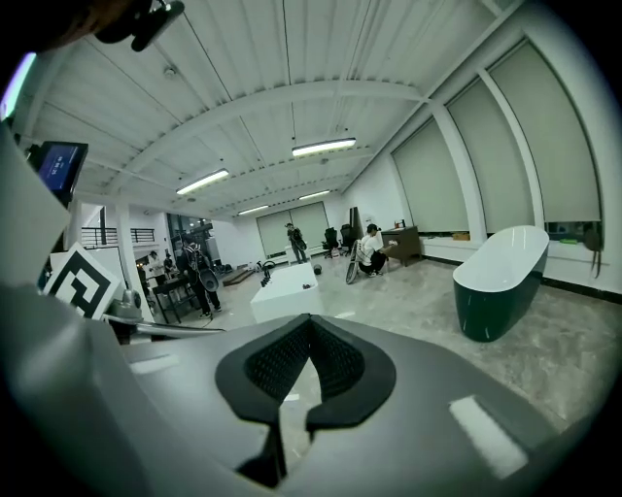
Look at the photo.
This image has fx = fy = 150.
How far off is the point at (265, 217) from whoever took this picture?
Approx. 461.2 centimetres.
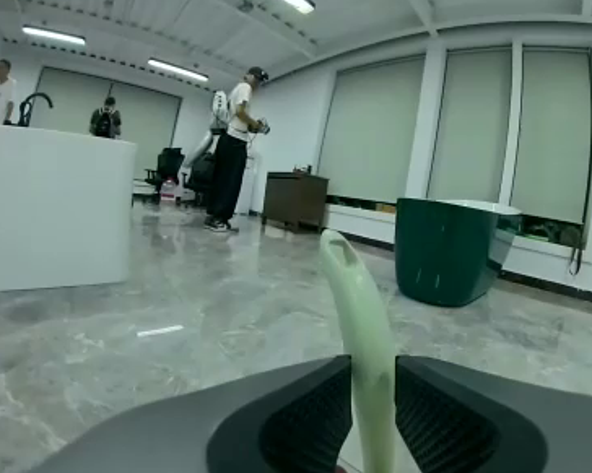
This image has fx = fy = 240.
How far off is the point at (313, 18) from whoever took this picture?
Approx. 271.8 centimetres.
